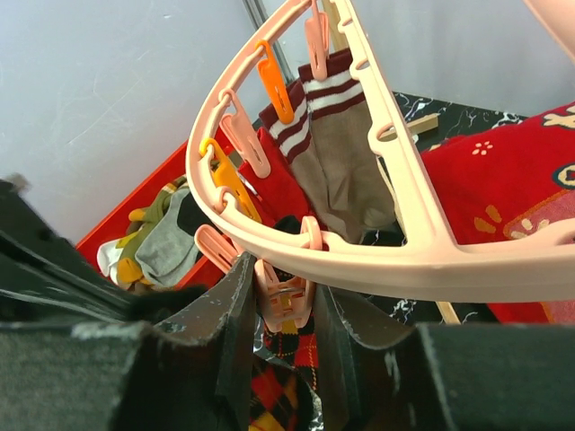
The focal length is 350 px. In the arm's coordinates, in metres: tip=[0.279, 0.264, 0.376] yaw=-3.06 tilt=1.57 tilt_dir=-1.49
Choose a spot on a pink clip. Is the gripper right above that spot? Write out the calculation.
Pink clip: pixel (287, 301)
Spot straight below the gripper: (286, 265)
Offset right in the image ≈ 0.003 m
Offset up in the image ≈ -0.020 m
Image right, in the arm's axes = (cos(yaw), sin(yaw)) = (cos(-3.06), sin(-3.06)) = (-0.997, -0.082)
Image up, in the arm's axes = (-sin(yaw), cos(yaw)) = (0.082, -0.997)
Move = offset right × image right + offset up × image up = 0.003 × (-0.997, -0.082) + (-0.020) × (0.082, -0.997) = (-0.005, 0.020) m
Target = tip + move = (0.279, 0.264) + (-0.005, 0.020) = (0.274, 0.284) m
Length of the move = √((-0.005)² + 0.020²) = 0.021 m
Lined up (within 0.02 m)? 0.021 ≥ 0.02, so no
